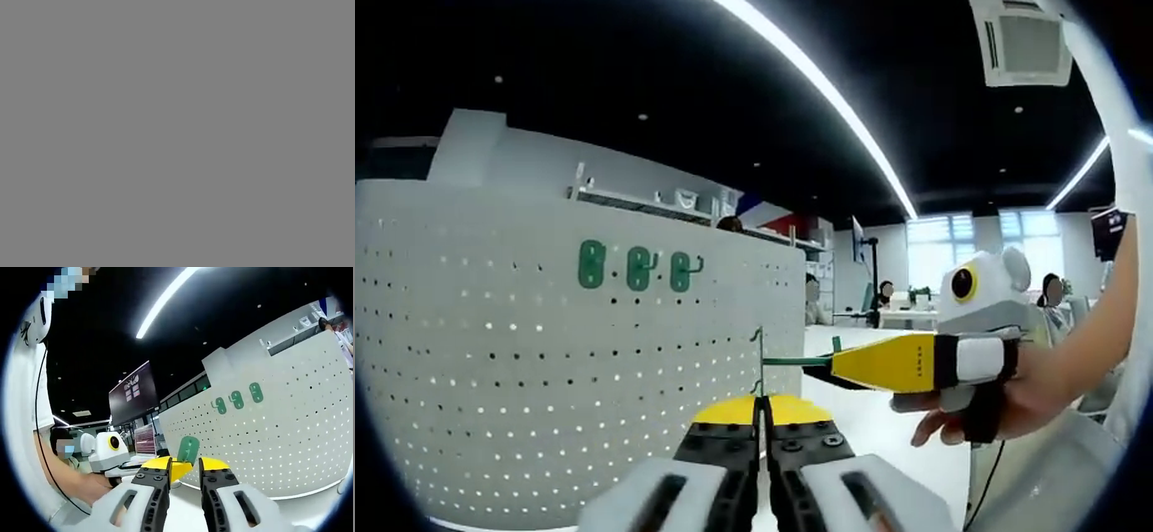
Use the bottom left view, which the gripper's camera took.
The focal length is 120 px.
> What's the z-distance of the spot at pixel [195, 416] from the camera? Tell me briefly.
It's about 36.9 cm away.
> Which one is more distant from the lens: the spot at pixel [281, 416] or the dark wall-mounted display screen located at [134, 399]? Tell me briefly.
The dark wall-mounted display screen located at [134, 399], I'd say.
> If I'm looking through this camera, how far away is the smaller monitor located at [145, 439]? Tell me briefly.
85.0 cm.
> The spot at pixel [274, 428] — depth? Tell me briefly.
Estimated at 19.2 cm.
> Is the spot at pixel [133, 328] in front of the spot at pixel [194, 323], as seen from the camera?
yes
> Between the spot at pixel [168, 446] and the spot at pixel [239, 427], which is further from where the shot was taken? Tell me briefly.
The spot at pixel [168, 446], I'd say.
